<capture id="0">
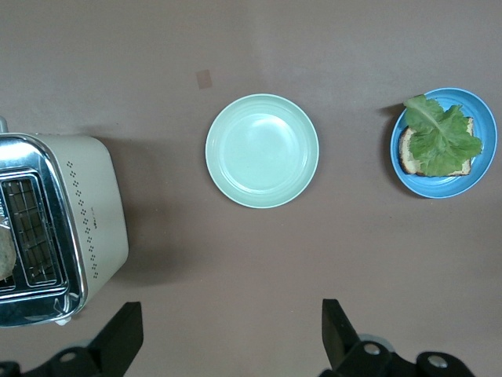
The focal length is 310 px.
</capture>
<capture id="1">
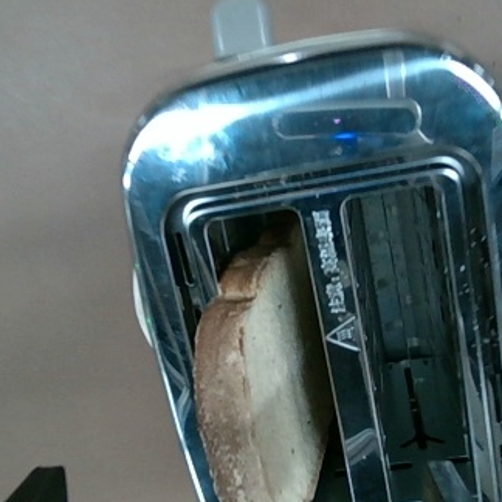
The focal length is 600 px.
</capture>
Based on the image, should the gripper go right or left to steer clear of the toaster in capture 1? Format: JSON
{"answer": "left"}
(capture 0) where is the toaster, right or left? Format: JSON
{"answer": "left"}
